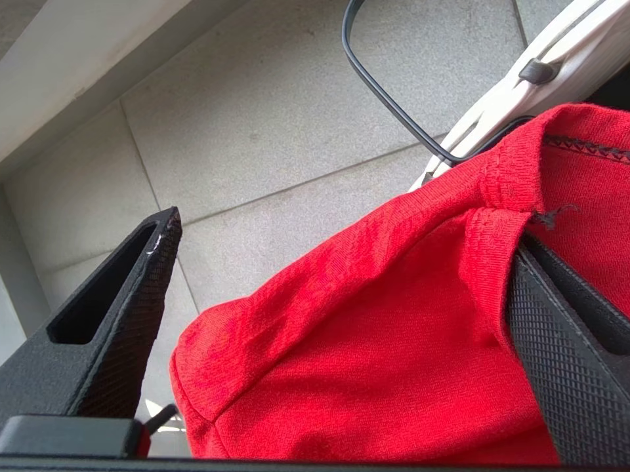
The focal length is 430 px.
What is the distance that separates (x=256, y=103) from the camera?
0.603 m

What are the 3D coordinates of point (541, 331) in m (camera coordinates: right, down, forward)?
(0.048, 0.020, 0.092)

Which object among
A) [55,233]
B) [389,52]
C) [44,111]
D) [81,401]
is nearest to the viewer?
[81,401]

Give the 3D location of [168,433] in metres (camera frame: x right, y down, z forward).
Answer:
(-0.343, 0.462, 0.971)

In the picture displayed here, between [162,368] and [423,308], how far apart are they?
0.906 m

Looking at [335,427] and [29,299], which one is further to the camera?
[29,299]

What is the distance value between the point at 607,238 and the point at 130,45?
1.983 ft

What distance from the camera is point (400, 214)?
0.438 ft

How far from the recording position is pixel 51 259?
104.9 centimetres

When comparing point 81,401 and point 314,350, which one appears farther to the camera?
point 314,350

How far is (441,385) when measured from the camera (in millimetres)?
144

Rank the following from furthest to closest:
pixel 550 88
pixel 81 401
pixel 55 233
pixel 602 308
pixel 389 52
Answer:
pixel 55 233 > pixel 389 52 > pixel 550 88 > pixel 602 308 > pixel 81 401

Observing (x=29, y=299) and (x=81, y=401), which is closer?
(x=81, y=401)

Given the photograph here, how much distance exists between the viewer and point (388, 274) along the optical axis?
0.141 meters

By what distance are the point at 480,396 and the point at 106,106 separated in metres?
0.806

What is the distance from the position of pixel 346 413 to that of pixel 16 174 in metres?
1.165

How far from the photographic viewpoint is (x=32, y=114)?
673 millimetres

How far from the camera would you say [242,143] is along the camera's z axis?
24.97 inches

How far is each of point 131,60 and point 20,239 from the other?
76.7cm

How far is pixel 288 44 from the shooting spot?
0.553 meters

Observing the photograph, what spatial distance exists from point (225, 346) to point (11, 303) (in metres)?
1.206

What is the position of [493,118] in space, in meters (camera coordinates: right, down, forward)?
(0.058, -0.038, 0.142)

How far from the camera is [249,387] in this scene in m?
0.142
